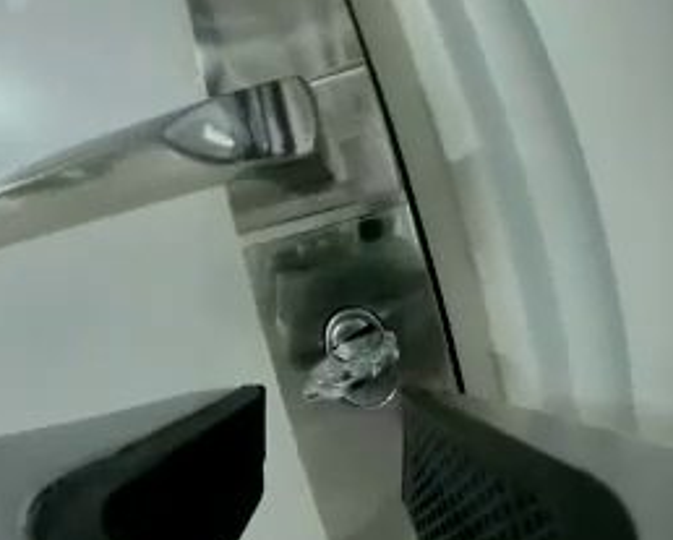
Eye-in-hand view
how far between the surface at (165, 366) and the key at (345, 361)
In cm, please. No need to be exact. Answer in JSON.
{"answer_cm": 8}
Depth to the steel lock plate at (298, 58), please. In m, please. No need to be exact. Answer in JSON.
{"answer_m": 0.14}
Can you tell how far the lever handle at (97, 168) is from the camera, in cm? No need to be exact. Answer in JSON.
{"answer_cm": 9}
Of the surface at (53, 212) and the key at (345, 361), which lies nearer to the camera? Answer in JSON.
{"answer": "surface at (53, 212)"}
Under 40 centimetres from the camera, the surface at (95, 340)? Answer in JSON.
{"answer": true}
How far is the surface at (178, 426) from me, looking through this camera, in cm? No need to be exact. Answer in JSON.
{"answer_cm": 8}
